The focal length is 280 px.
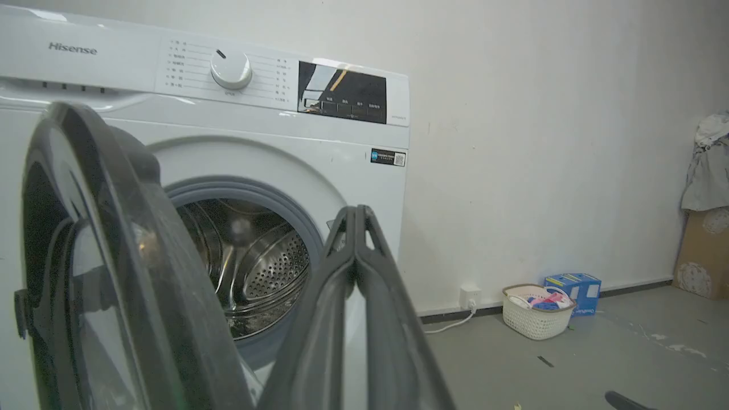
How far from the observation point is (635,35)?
4.404 feet

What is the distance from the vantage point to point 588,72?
1280 millimetres

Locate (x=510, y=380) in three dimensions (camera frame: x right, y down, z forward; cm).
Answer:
(51.5, 62.7, 92.3)

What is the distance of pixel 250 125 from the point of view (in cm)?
41.6

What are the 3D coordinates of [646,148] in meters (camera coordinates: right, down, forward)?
(1.622, -0.282, 1.479)

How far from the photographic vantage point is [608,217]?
147.6 cm

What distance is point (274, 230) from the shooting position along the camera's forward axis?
2.523ft

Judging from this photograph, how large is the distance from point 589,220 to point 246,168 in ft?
5.683

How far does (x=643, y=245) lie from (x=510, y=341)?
49.38 inches

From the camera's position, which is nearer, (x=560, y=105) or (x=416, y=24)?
(x=416, y=24)

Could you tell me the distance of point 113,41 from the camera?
36.2 centimetres

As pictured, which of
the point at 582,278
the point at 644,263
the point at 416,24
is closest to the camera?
the point at 416,24

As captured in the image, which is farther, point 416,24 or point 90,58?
point 416,24

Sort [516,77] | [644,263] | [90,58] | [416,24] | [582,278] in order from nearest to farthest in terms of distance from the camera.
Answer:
[90,58]
[416,24]
[516,77]
[582,278]
[644,263]

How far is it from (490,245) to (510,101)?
0.647 meters

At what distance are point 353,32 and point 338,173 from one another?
29.20 inches

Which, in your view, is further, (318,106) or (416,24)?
(416,24)

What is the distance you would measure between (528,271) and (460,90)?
959 millimetres

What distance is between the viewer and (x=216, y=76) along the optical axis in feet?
1.275

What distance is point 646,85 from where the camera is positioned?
1411 millimetres

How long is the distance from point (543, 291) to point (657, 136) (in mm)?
1176

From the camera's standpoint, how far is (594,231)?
146.3 cm

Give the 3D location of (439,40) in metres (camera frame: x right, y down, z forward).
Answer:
(0.307, -0.610, 1.056)
